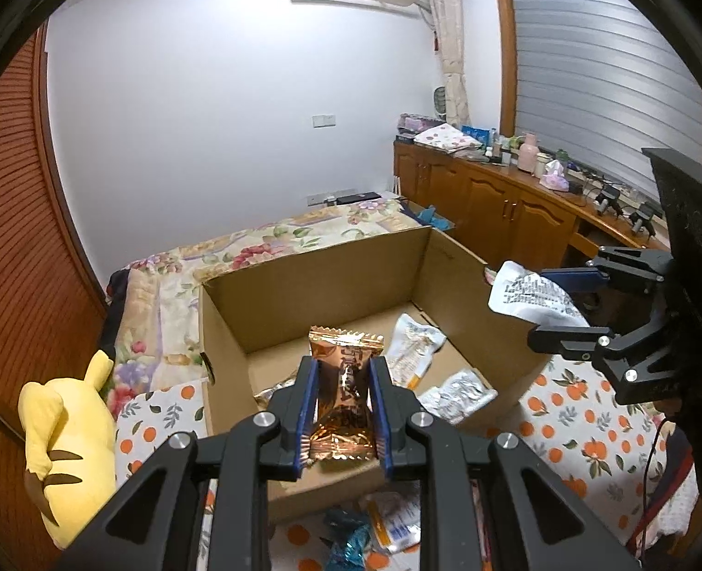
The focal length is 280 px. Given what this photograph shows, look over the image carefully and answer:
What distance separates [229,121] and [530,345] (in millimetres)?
1945

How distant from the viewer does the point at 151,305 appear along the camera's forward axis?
29.39 inches

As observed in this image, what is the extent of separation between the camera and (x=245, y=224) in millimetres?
1942

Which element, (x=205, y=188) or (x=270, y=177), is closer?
(x=205, y=188)

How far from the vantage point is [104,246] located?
1.45 meters

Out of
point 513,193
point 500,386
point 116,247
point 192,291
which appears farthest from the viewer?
point 116,247

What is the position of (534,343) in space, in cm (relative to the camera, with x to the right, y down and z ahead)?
(10.4, 3.2, 13.3)

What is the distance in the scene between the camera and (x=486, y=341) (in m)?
0.30

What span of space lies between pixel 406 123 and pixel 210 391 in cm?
221.2

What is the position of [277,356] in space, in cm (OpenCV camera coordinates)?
(-9.5, 9.1, 34.8)

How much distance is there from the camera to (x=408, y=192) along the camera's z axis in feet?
7.04

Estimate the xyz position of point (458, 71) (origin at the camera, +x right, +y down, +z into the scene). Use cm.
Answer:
(78.1, -154.6, 149.9)

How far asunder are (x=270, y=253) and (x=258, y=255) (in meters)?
0.05

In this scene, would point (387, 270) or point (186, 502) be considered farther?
point (387, 270)

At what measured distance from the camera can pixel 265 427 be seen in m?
0.07

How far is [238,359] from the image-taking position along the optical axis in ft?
0.98

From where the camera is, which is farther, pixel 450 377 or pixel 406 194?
pixel 406 194

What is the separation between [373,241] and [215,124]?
1.72 meters

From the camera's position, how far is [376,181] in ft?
7.31

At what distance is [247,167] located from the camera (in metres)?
1.72

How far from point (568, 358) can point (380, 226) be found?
1184 millimetres

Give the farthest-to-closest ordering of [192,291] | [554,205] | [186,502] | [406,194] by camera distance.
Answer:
[406,194] > [554,205] > [192,291] > [186,502]

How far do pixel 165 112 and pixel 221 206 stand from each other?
80.7 cm
